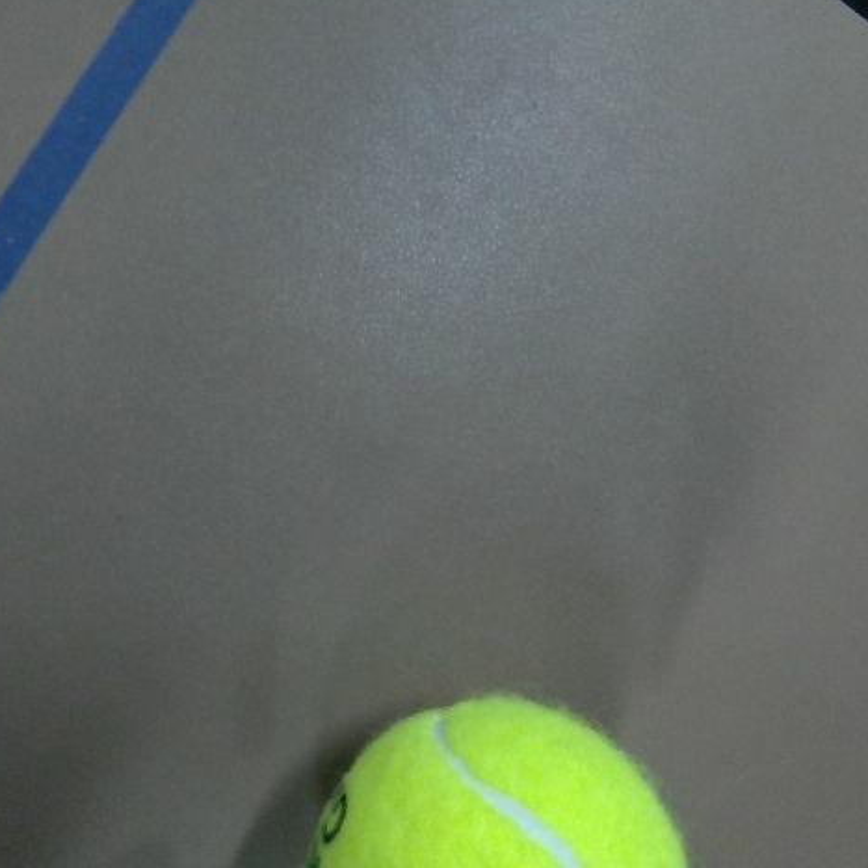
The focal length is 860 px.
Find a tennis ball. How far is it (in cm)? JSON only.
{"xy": [487, 783], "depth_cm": 13.3}
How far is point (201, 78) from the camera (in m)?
0.18
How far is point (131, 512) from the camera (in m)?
0.17
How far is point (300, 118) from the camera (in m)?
0.19
